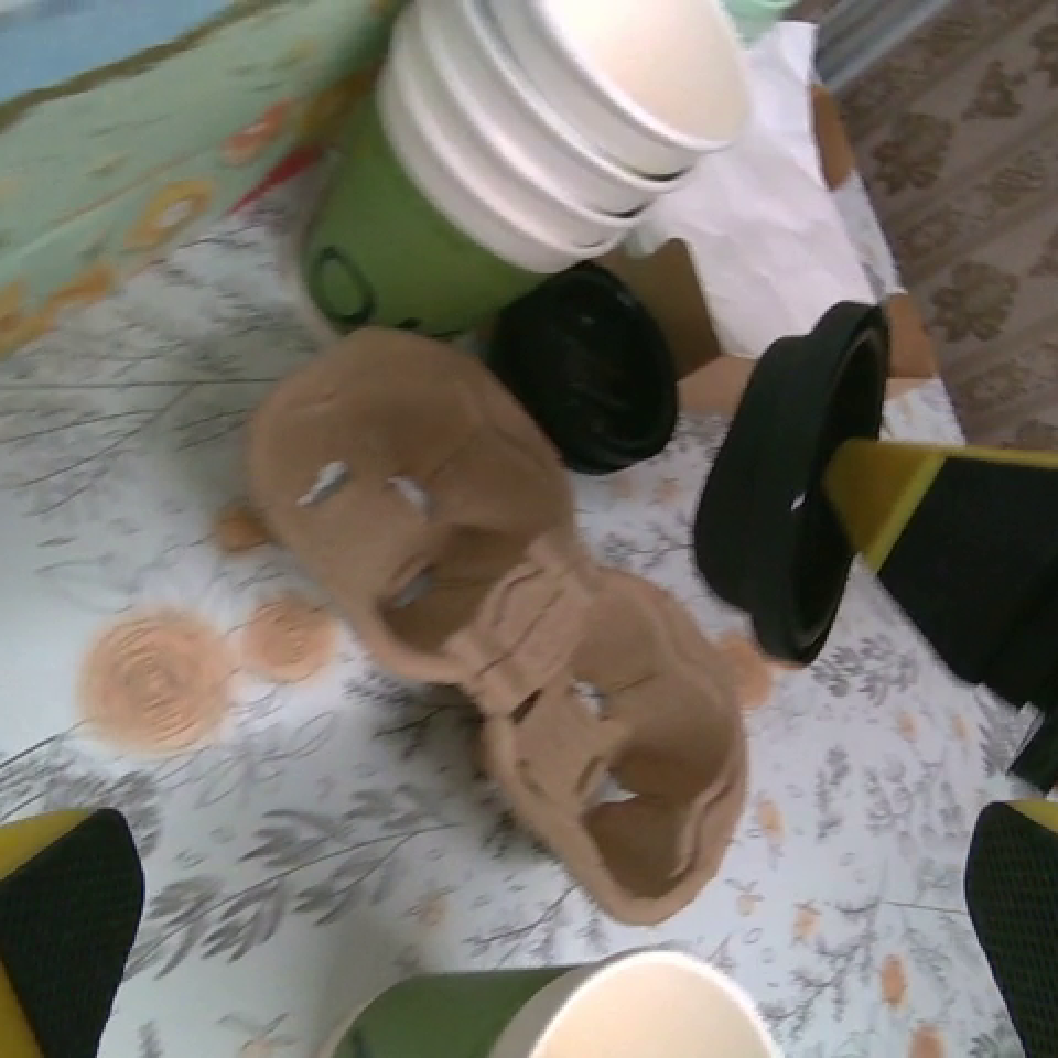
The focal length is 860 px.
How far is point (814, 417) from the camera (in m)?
0.179
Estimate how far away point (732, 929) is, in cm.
35.0
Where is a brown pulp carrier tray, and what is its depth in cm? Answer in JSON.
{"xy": [512, 622], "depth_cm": 27.1}
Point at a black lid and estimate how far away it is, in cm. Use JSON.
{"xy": [785, 508], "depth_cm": 18.2}
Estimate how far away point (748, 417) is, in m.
0.193
